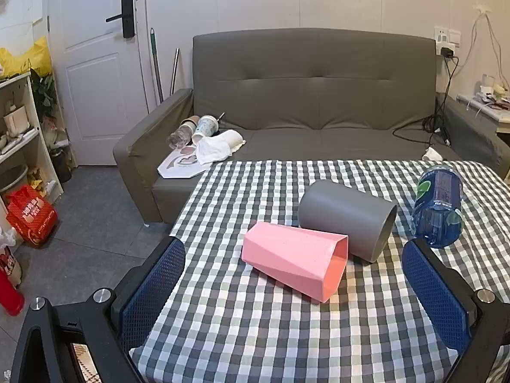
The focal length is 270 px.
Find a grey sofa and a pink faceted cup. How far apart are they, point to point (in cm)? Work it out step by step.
Grey sofa: at (316, 101), depth ≈ 115.1 cm
Pink faceted cup: at (297, 259), depth ≈ 22.3 cm
Difference across the image ≈ 37.1 cm
Depth difference = 115.1 − 22.3 = 92.8 cm
Total distance = √(difference across the image² + depth difference²) = √(37.1² + 92.8²) = 99.9 cm
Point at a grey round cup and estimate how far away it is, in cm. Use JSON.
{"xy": [346, 220], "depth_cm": 26.5}
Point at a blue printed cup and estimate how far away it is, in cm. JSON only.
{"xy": [438, 207], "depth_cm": 26.5}
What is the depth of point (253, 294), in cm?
24.3
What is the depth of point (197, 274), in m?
0.263
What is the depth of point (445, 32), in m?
1.084
